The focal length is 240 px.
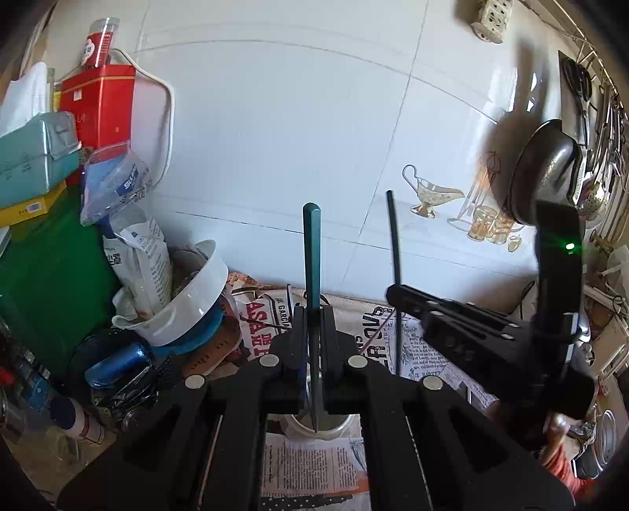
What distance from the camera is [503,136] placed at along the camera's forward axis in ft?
0.956

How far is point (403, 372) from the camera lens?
1.334 feet

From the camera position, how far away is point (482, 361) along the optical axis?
0.277ft

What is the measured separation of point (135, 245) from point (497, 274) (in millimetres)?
703

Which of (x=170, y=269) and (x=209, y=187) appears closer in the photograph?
(x=170, y=269)

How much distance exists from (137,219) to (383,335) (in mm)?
488

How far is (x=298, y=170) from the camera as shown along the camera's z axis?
0.346m

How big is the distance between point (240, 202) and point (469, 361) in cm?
36.8

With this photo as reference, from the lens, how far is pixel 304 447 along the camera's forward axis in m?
0.266

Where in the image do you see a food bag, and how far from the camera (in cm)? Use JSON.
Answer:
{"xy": [137, 251], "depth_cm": 22.6}

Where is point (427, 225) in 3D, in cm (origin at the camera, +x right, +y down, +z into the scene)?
(20.3, -4.9, 40.0)

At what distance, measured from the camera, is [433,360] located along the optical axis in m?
0.440

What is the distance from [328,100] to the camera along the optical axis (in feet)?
0.937

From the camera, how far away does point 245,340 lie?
401 mm

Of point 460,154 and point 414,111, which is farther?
point 460,154

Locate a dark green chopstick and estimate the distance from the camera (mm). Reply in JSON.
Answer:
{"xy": [312, 251], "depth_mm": 122}

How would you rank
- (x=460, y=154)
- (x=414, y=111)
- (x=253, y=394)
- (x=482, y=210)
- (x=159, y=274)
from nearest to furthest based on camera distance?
(x=253, y=394) → (x=159, y=274) → (x=414, y=111) → (x=460, y=154) → (x=482, y=210)

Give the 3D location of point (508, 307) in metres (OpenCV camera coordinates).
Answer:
(0.594, 0.169, 0.550)

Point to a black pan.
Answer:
(546,168)

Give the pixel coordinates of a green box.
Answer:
(47,283)

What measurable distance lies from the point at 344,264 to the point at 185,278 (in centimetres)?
28.0

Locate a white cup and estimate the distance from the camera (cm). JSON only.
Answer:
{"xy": [334, 430], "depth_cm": 22.3}

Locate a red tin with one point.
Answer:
[98, 105]
